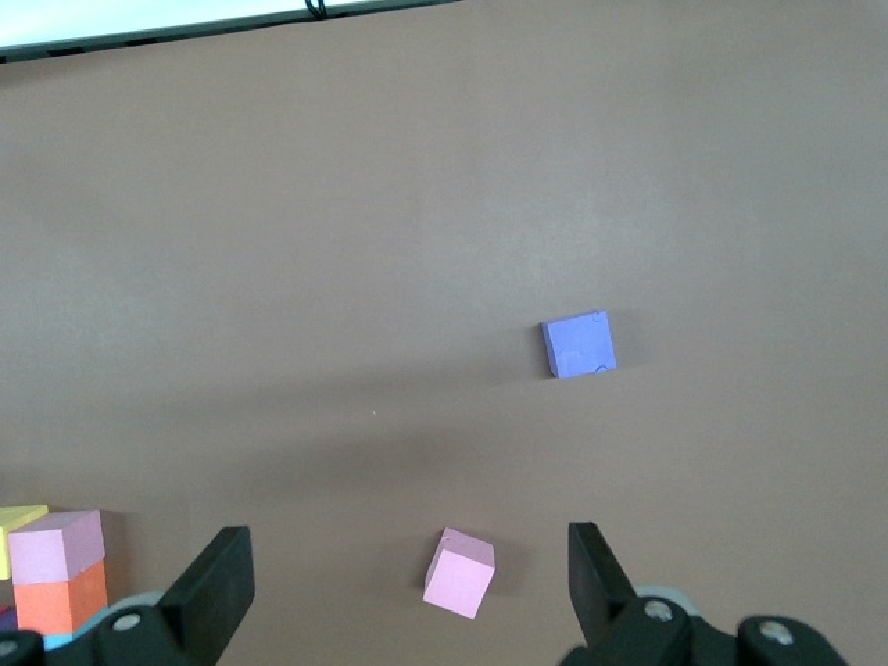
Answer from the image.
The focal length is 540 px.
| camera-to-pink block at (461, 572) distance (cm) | 56.4 |
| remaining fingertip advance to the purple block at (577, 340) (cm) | 38.4 |
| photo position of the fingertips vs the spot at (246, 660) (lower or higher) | higher |
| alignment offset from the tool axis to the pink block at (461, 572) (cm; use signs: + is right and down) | [+2.9, +23.5] |
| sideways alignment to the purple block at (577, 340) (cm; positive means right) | +14.7 |
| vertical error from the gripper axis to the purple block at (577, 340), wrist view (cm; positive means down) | -1.0 |
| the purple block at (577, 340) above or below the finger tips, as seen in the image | above |
